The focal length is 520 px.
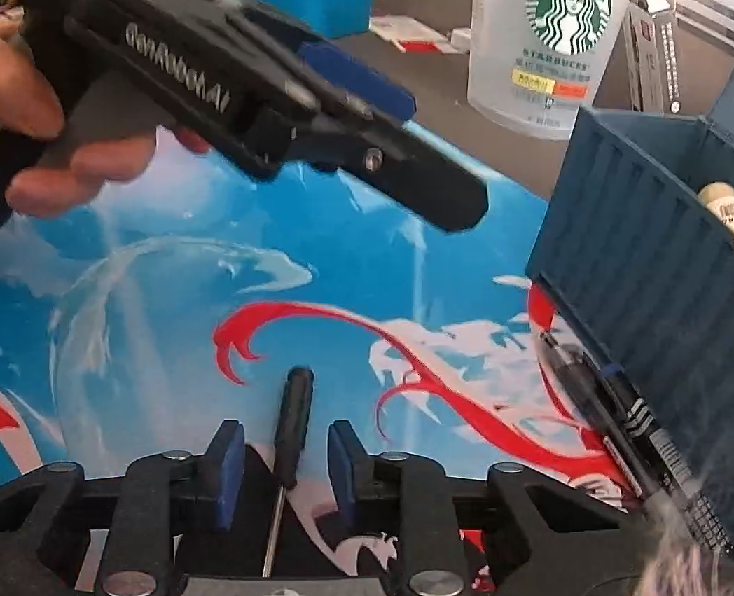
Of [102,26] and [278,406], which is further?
[278,406]

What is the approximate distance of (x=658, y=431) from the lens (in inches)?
7.22

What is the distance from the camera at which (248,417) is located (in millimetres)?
184

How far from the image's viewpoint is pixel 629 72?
16.70 inches

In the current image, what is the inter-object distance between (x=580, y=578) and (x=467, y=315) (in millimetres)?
186

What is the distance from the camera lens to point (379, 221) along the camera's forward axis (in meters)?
0.283

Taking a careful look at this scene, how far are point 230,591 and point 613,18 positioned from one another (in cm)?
43.5

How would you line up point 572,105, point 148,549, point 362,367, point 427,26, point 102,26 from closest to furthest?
point 148,549 < point 102,26 < point 362,367 < point 572,105 < point 427,26

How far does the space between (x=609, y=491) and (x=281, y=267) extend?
177mm

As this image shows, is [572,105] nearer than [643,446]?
No

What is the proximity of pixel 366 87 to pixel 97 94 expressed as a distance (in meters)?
0.121

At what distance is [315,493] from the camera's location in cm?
16.5

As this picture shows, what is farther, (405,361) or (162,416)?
(405,361)

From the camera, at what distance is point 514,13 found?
1.142 feet

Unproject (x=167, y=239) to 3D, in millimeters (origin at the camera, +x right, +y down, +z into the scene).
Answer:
(-100, -30, 251)

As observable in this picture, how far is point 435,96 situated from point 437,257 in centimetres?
24.2

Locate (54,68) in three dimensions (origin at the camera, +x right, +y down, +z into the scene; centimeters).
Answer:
(-10.2, -7.9, 14.1)

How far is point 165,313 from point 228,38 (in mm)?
141

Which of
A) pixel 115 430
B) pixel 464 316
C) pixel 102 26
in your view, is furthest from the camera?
pixel 464 316

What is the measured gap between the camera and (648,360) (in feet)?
0.642

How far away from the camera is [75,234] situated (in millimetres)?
246

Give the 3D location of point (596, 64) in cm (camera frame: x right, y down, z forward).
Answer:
(19.2, -18.6, 36.5)

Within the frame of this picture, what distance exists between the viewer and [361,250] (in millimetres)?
263
